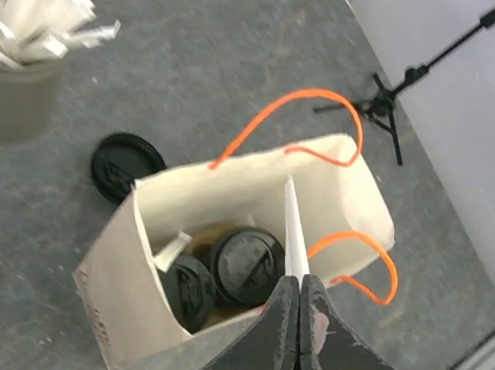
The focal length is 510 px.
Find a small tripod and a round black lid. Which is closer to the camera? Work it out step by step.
Small tripod: at (375, 109), depth ≈ 85.5 cm
Round black lid: at (189, 286), depth ≈ 50.0 cm
Depths: 50.0 < 85.5
Closer to the camera: round black lid
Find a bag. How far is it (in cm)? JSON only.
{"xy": [344, 218], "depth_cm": 49.4}
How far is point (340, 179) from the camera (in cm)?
48.7
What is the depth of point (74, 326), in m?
0.543
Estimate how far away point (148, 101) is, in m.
0.681
